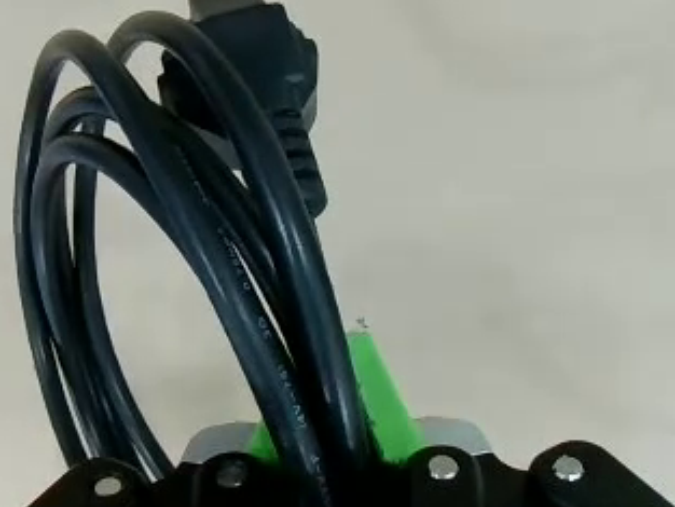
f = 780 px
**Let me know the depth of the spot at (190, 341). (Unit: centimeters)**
43.0 centimeters

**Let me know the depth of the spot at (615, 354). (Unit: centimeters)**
44.1 centimeters

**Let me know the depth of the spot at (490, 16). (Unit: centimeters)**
35.1 centimeters

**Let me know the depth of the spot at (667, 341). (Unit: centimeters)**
43.9 centimeters

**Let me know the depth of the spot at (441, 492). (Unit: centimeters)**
10.5 centimeters

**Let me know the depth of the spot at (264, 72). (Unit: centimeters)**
13.3 centimeters

